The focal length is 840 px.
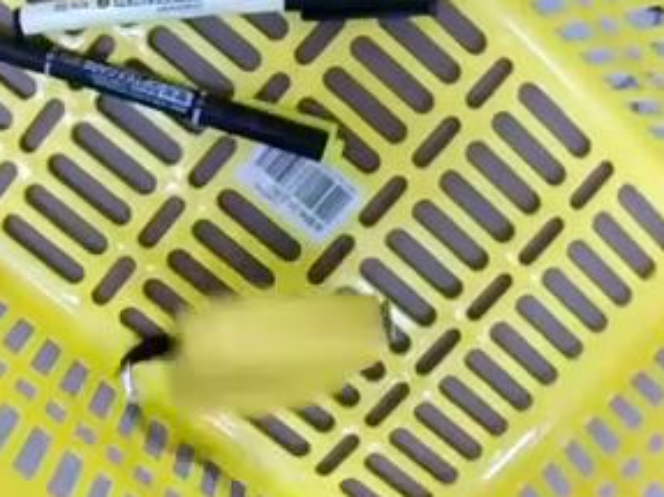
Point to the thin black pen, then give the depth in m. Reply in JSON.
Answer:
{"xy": [153, 88], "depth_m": 0.264}

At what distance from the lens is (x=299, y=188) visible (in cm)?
28.8

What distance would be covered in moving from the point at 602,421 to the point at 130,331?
17.8 centimetres

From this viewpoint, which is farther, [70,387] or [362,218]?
[362,218]

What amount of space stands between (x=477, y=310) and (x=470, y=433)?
50mm

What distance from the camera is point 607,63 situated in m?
0.26

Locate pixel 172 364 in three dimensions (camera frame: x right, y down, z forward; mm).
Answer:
(-55, 40, 284)

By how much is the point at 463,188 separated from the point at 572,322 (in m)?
0.07

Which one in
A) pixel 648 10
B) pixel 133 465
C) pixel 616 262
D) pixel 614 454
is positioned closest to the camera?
pixel 648 10

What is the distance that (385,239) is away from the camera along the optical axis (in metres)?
0.29

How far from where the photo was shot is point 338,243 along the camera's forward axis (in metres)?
0.30

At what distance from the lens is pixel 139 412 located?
0.28m

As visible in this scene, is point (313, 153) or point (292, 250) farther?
point (292, 250)

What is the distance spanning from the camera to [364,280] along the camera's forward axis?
29.9cm

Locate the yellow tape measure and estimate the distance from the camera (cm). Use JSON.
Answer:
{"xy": [264, 352], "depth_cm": 26.9}

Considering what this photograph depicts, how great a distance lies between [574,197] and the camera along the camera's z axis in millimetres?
299

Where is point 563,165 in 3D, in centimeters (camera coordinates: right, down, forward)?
(8.4, -3.1, 29.6)

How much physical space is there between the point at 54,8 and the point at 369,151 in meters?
0.12

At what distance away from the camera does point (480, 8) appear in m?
0.28
